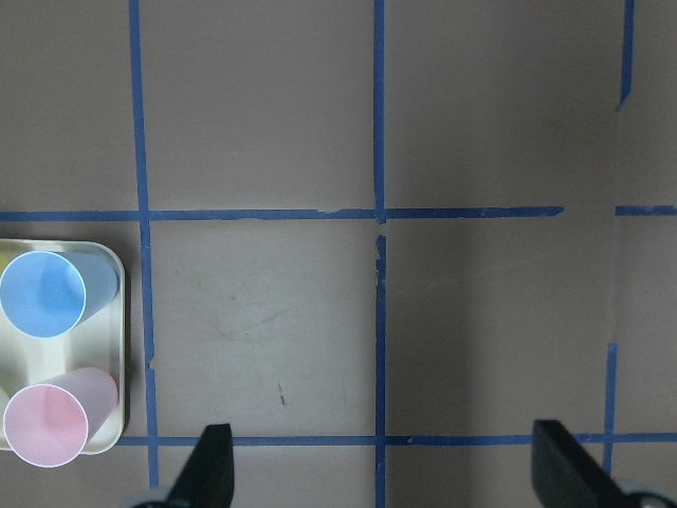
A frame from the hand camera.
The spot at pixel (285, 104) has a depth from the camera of 489 millimeters.
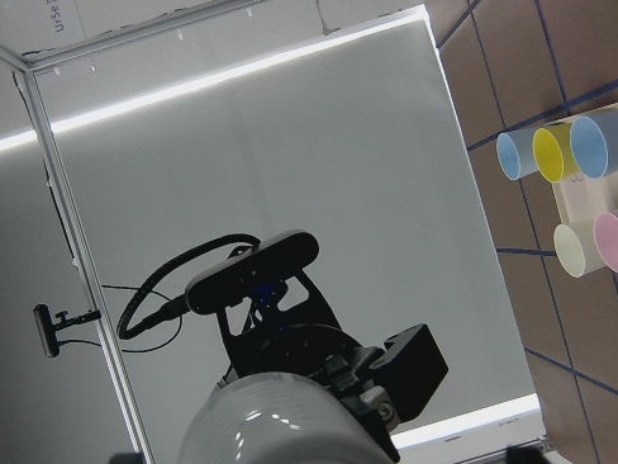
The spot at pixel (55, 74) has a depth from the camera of 1415 millimeters.
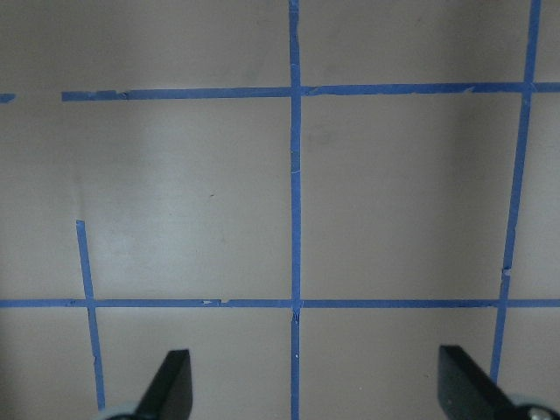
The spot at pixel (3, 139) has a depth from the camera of 449 millimeters.
